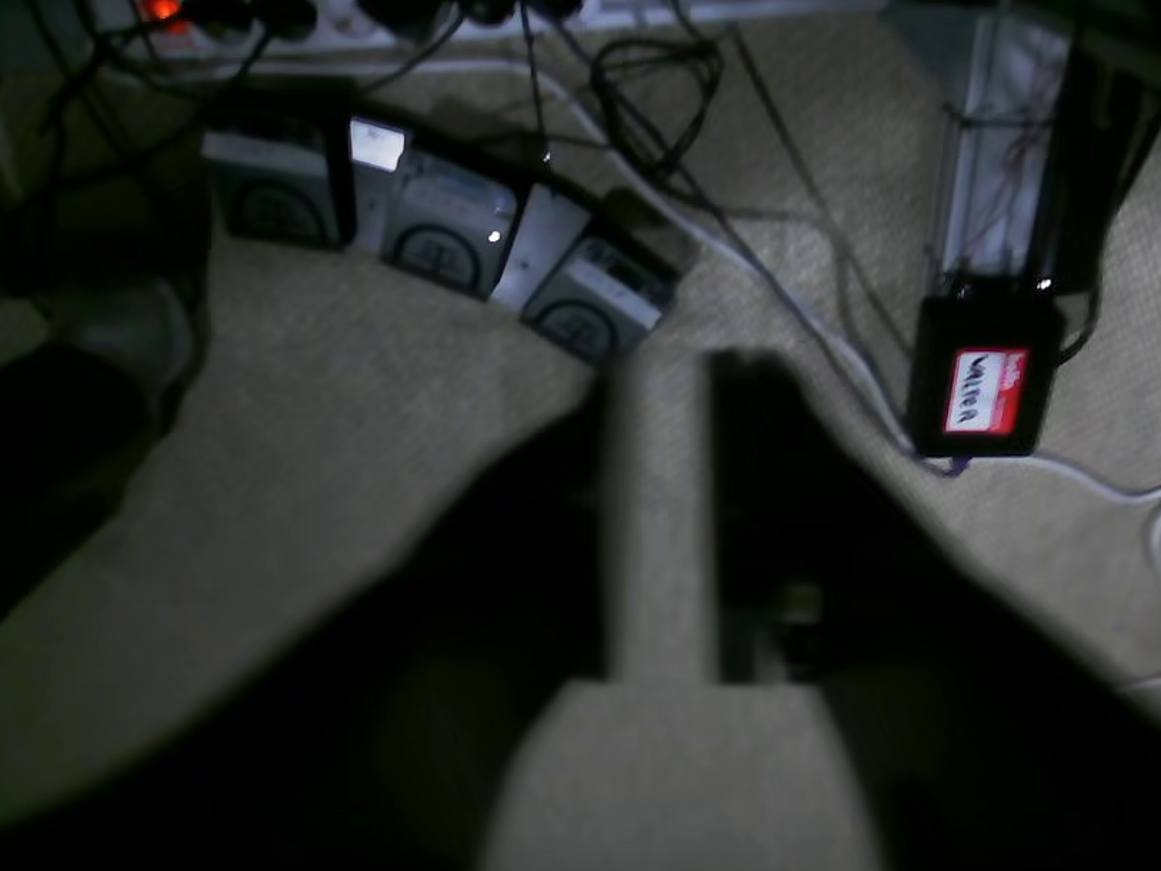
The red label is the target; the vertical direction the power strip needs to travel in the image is down.
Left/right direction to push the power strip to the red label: right.
